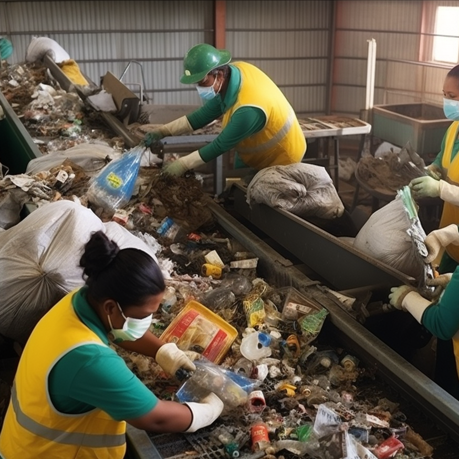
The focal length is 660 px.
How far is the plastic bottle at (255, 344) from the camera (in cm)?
266.2
